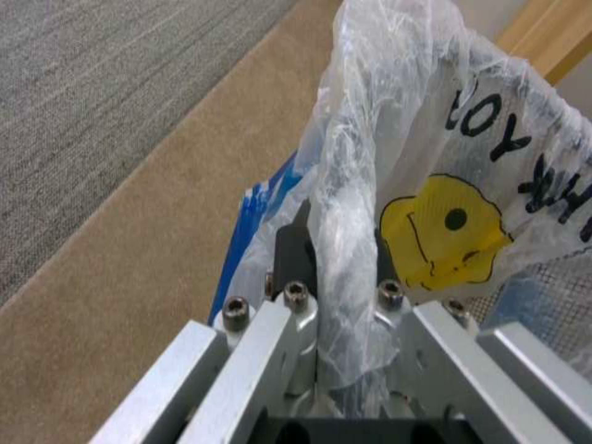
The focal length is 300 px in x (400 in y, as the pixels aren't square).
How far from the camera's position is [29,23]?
56.3 centimetres

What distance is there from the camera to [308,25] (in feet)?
3.20

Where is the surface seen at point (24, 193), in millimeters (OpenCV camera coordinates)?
(-410, -36, 453)

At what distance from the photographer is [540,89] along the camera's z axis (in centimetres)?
17.2

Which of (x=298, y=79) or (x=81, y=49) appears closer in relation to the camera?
(x=81, y=49)

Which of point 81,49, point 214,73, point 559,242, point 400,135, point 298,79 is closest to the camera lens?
point 400,135

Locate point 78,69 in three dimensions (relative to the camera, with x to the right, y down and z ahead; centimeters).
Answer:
(-41.4, -22.3, 57.0)

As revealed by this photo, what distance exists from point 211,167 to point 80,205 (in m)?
0.23

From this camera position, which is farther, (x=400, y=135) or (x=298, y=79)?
(x=298, y=79)

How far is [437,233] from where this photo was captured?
0.22 m

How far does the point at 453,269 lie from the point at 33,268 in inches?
20.78

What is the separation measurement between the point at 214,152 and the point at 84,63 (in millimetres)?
275

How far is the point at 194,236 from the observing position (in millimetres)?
536

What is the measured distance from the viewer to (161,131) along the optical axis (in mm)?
592

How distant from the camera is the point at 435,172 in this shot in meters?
0.20

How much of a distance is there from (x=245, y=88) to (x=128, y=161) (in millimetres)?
312

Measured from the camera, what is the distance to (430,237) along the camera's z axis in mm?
225

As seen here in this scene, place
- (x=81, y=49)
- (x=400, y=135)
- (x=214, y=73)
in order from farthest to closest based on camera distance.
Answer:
(x=214, y=73)
(x=81, y=49)
(x=400, y=135)

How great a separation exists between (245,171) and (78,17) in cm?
41.6

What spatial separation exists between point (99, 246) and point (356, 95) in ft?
1.55

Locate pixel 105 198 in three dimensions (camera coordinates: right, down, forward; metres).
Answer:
(-0.317, -0.034, 0.499)

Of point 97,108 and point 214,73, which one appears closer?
point 97,108

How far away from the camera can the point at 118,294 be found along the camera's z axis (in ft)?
1.48
